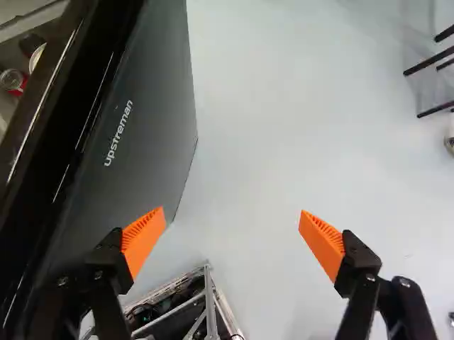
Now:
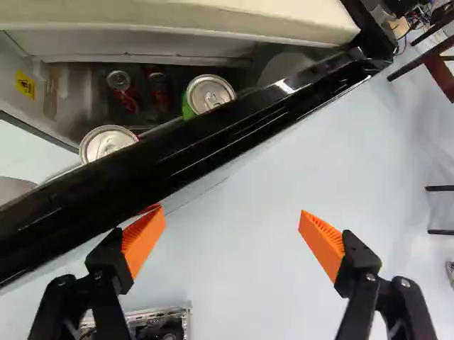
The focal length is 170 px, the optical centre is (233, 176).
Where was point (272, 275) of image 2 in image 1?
[274, 211]
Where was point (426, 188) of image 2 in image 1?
[404, 73]
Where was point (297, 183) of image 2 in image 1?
[268, 120]
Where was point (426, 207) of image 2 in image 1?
[409, 91]
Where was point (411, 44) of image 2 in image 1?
out of view
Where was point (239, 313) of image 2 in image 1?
[255, 253]
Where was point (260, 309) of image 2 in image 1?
[273, 243]
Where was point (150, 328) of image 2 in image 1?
[179, 293]
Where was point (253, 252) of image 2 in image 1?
[248, 199]
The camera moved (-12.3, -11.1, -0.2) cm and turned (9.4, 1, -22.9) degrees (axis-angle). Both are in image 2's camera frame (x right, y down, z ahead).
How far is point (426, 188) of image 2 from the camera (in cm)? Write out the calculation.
Match in image 1: (404, 73)
Lens distortion: too large to triangulate
Depth ≈ 134.0 cm
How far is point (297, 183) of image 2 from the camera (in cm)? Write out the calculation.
Match in image 1: (268, 120)
Lens distortion: small
Without the rotation = (268, 120) rotated by (-9.4, -1, 22.9) degrees = (277, 166)
Disparity in x = 277 − 297 = -20 px
Pixels from centre = 277 − 233 = 44 px
Depth = (focal length × move right − pixels from centre × move ahead) ÷ disparity = (170 × (-12.3) − 44 × (-0.2)) ÷ (-20) = (-2091 − (-8.8)) ÷ (-20) = -2082.2 ÷ (-20) = 104.1 cm
